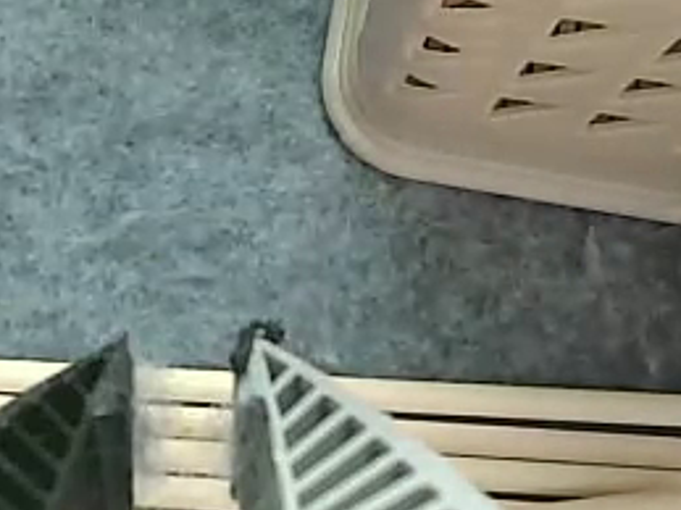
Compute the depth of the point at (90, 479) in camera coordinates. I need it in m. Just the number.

0.12

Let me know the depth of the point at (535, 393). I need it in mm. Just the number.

215

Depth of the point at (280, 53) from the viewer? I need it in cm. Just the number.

23

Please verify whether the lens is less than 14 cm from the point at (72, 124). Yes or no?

No

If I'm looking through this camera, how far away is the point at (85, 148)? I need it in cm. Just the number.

22

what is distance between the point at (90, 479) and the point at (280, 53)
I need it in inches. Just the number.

5

